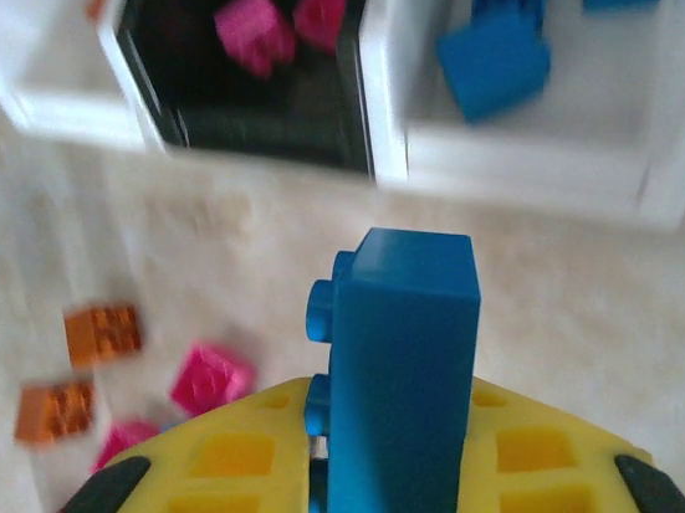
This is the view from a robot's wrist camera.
**For someone facing the camera, would it be right to tell them the blue lego at <398, 319> is on their right compared to the orange-brown lego at <103, 333>?**
no

**Compared with the blue brick at <495, 60>, which side edge of the frame is the orange-brown lego at <103, 333> closer to, left or right?**
left

**Scanning upward from the bottom edge of the image, which of the blue brick at <495, 60> or the orange-brown lego at <103, 333> do you hit first?**
the orange-brown lego

**To tow the blue brick at <495, 60> toward the nearer side edge of the picture, do you pull it left?**
no

